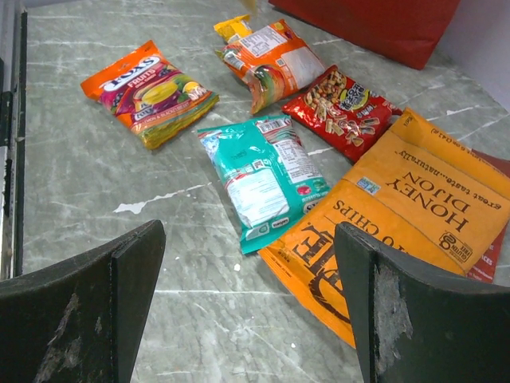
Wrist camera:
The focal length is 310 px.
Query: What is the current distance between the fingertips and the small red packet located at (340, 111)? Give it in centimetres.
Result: 33.9
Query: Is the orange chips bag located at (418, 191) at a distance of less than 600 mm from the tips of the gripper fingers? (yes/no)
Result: Yes
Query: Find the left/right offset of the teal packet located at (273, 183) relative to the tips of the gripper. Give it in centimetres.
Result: right 1.7
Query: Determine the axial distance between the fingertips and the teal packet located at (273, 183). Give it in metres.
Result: 0.158
